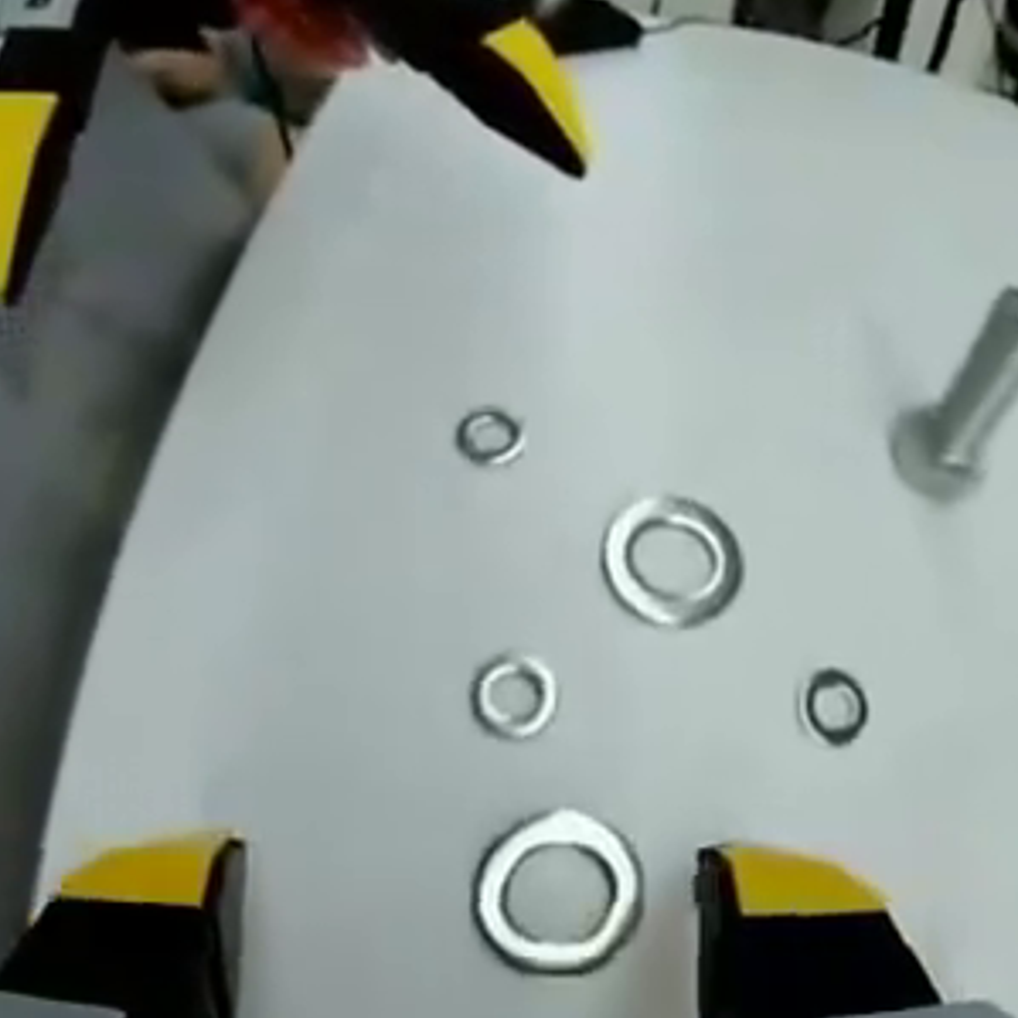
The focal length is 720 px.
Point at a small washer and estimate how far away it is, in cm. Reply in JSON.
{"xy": [509, 723], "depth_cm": 15.8}
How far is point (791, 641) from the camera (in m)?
0.163
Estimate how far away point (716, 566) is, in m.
0.176
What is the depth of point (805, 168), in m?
0.283
